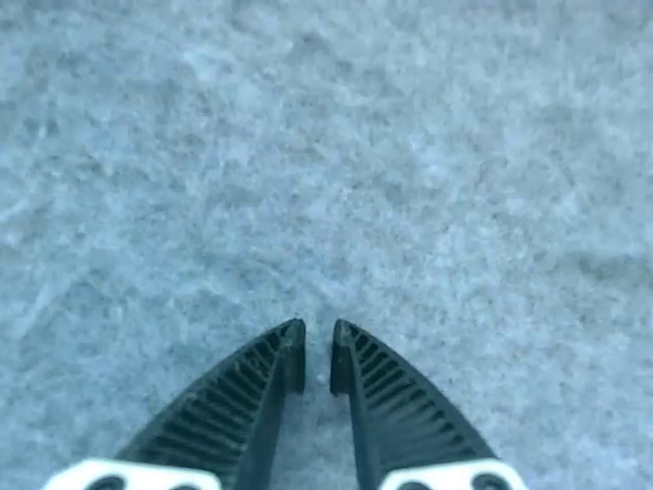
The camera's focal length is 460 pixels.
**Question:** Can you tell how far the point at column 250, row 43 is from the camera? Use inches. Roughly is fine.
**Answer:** around 6 inches

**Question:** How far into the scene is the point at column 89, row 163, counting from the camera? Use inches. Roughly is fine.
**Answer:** around 5 inches

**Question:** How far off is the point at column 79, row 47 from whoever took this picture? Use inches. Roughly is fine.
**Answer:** around 5 inches

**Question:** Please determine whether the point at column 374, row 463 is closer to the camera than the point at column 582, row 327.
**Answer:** yes

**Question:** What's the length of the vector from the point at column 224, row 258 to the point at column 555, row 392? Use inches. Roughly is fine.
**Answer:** around 4 inches

